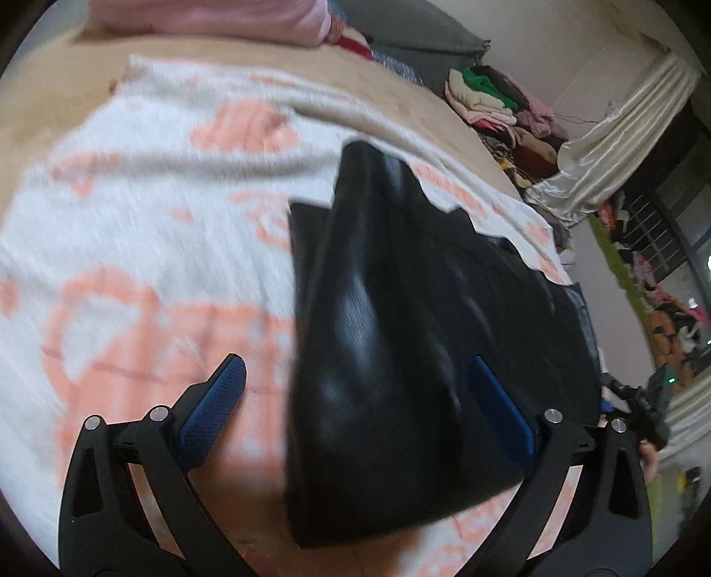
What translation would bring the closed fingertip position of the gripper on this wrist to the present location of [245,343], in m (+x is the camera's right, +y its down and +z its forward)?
(-0.057, -0.002, 0.003)

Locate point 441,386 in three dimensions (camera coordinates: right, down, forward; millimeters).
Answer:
(46, 56, 132)

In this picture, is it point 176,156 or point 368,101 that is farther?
point 368,101

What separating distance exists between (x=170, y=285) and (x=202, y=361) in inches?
1.80

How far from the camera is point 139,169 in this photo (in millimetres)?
140

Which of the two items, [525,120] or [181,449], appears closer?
[181,449]

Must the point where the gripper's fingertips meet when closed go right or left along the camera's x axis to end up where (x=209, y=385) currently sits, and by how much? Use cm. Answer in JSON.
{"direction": "left", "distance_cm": 5.3}

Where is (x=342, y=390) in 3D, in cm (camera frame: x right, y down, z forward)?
(-0.5, 4.8, 11.4)

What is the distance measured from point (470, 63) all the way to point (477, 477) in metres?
2.155

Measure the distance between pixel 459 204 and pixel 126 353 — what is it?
44.2 centimetres

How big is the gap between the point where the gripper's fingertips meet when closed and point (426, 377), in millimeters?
40

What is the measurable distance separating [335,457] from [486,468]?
3.58 inches

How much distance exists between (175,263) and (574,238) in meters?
2.197

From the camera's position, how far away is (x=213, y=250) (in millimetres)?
150

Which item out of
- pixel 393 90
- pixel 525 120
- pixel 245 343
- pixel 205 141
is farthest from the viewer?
pixel 525 120

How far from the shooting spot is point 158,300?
0.382 ft

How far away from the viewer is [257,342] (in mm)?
138

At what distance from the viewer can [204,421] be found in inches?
2.84

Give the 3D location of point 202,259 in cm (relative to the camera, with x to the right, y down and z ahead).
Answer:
(-8.9, -1.3, 14.3)

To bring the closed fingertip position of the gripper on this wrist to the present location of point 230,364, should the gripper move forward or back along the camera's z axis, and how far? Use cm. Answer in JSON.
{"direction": "back", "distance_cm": 2.7}

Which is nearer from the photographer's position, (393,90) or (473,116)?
(393,90)

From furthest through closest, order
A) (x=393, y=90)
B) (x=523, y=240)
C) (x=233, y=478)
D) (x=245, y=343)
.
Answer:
(x=393, y=90), (x=523, y=240), (x=245, y=343), (x=233, y=478)

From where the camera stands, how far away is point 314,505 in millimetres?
89

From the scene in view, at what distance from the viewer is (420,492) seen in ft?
0.327

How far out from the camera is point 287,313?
15.9cm

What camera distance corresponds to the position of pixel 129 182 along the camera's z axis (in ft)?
0.439

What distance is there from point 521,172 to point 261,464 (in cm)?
194.3
